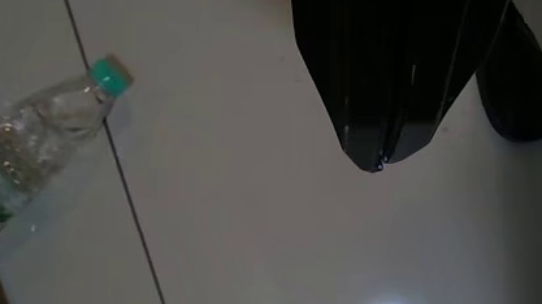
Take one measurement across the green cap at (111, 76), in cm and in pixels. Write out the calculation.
Real span ~ 3.2 cm
Opposite edges: (95, 61), (125, 90)
Span in pixels = sqrt((125 - 95)**2 + (90 - 61)**2) = 42 px
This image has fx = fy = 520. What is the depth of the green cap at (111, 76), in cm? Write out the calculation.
Depth = focal length * real span / span in pixels = 520 * 3.2 / 42 = 39.6 cm
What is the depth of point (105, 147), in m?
0.436
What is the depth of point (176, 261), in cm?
45.5
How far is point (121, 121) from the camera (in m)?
0.437
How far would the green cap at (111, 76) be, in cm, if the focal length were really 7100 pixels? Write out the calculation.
Depth = focal length * real span / span in pixels = 7100 * 3.2 / 42 = 541.0 cm
